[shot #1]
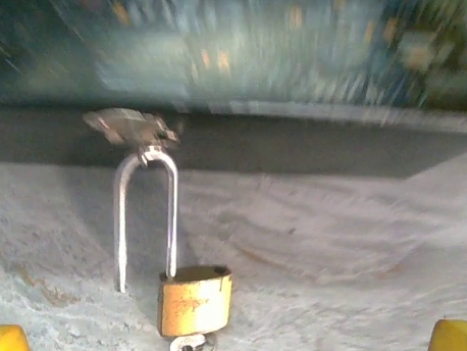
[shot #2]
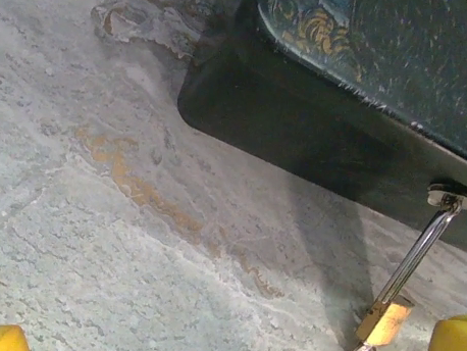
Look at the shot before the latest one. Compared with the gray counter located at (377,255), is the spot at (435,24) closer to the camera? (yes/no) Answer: yes
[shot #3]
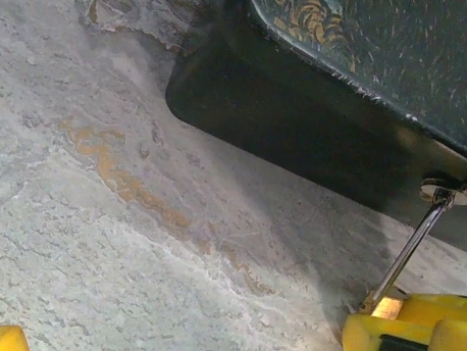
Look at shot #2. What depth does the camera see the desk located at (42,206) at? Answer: roughly 163 millimetres
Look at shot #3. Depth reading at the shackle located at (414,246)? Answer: roughly 184 millimetres
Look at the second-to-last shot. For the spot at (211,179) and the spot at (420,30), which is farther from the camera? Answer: the spot at (211,179)
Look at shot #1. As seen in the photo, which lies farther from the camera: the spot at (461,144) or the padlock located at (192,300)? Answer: the spot at (461,144)
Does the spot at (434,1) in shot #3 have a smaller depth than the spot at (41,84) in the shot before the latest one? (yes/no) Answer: yes
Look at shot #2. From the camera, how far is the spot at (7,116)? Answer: roughly 164 millimetres
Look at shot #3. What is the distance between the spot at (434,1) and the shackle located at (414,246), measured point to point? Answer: roughly 102 millimetres
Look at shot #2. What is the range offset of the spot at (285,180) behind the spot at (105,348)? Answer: roughly 49 millimetres
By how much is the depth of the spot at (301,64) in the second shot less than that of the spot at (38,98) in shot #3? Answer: 42 millimetres
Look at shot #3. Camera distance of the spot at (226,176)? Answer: roughly 195 millimetres
